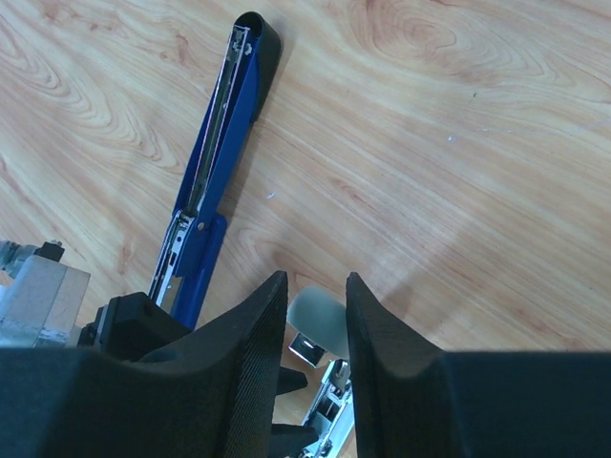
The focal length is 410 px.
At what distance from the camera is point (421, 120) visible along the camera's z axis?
0.237m

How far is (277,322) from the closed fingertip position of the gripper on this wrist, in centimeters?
3.4

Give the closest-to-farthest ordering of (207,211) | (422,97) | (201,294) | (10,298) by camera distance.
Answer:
(10,298) < (422,97) < (207,211) < (201,294)

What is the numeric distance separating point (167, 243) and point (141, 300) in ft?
0.271

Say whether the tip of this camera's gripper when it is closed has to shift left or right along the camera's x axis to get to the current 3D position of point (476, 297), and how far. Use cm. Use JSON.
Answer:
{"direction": "right", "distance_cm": 9.2}

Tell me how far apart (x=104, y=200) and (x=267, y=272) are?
18.4 centimetres

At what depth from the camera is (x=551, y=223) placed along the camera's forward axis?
204 millimetres

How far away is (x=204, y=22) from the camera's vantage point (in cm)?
31.7

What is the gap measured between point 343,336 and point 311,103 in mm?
175

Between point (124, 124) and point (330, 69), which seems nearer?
point (330, 69)

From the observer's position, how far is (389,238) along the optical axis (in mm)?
247

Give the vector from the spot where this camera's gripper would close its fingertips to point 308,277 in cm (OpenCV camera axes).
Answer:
(-0.1, 1.4, 12.7)

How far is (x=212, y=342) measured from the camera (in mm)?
85

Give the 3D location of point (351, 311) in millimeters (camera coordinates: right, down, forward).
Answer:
(12, 22, 109)

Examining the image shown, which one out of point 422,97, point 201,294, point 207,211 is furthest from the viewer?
point 201,294

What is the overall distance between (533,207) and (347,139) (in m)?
0.116

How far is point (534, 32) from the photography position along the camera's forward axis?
8.11 inches

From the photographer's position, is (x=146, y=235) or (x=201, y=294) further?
(x=146, y=235)

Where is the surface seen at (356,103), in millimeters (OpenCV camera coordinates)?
(32, -79, 257)

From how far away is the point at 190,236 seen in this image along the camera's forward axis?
0.292 meters

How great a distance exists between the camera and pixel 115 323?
215 millimetres

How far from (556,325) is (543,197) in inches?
2.64

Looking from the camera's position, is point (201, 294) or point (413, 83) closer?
point (413, 83)

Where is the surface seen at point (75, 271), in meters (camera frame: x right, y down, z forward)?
(-0.092, 0.017, 0.172)

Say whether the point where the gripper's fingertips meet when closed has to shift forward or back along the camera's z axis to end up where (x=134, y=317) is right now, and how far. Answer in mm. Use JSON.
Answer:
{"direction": "forward", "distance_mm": 66}

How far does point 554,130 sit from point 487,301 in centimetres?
9.7

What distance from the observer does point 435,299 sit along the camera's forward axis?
0.234 metres
